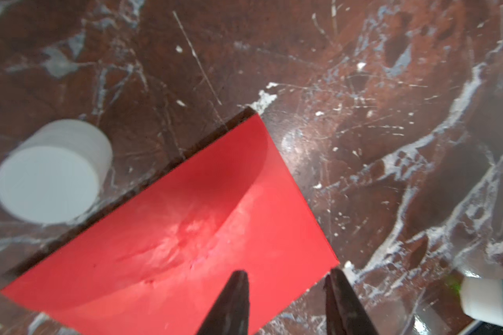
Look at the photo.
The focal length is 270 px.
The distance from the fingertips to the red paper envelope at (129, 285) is seventy millimetres.
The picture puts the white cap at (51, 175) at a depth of seventy-four millimetres.
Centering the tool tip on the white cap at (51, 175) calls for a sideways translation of sixty-six millimetres left.
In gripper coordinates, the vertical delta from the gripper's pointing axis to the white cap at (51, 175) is forty-five millimetres up.
